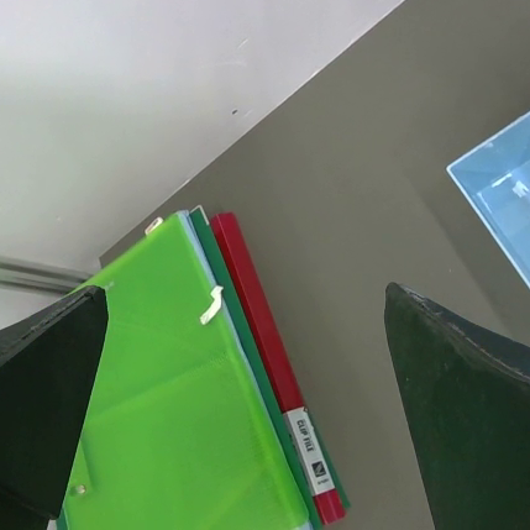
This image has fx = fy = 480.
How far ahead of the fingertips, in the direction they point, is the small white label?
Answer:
5.9cm
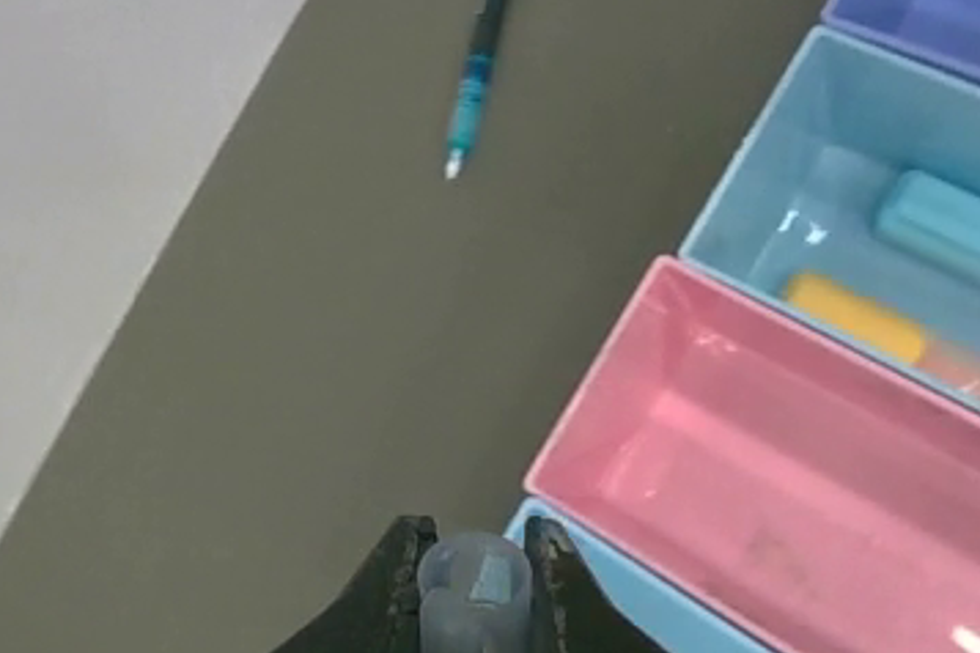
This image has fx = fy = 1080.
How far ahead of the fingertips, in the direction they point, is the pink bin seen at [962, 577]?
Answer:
8.3cm
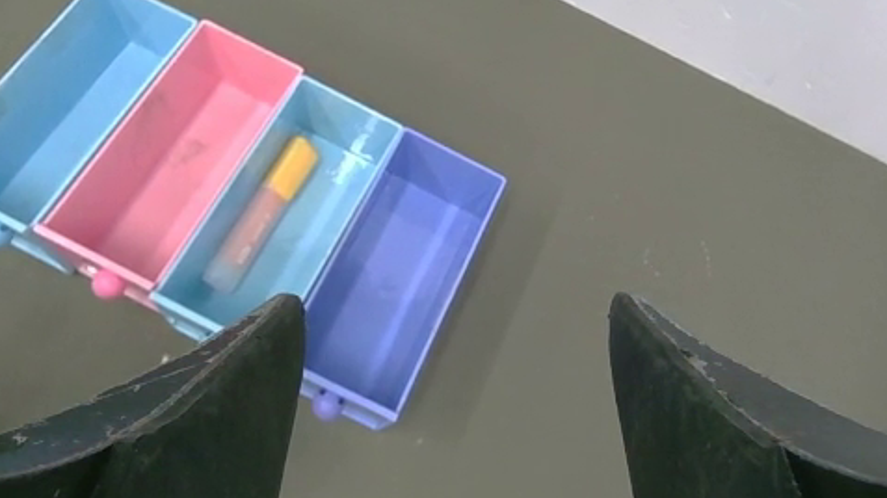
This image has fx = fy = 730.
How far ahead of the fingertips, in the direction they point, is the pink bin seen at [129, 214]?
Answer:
22.9cm
